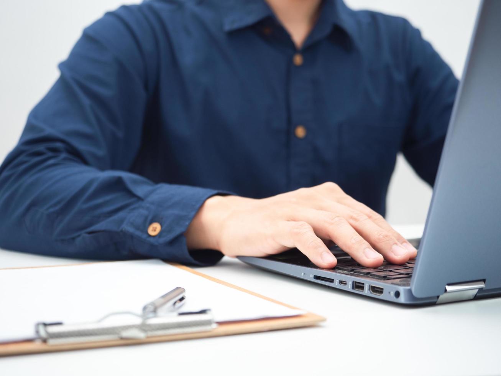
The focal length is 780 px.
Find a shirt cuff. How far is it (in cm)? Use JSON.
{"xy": [169, 225], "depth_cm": 71.0}
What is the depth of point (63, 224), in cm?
73.5
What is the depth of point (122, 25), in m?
1.04
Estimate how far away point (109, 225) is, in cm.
71.8
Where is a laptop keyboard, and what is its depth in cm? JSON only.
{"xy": [353, 266], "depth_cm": 60.7}
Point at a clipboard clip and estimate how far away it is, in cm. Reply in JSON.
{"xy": [131, 323], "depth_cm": 46.4}
